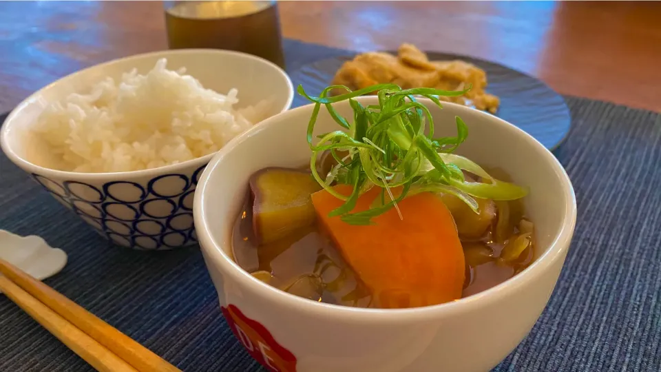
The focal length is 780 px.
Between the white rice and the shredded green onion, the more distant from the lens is the white rice.
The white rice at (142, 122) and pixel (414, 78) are 16.0 centimeters apart.
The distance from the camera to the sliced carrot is 22.8 centimeters.
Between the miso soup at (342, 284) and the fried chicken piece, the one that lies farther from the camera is the fried chicken piece.
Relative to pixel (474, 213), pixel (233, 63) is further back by 14.6 centimeters.
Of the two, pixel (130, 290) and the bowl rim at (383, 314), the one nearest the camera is the bowl rim at (383, 314).
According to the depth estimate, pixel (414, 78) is 43.3 centimeters from the camera.
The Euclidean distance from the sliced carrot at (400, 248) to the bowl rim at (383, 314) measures 3.5 centimeters.
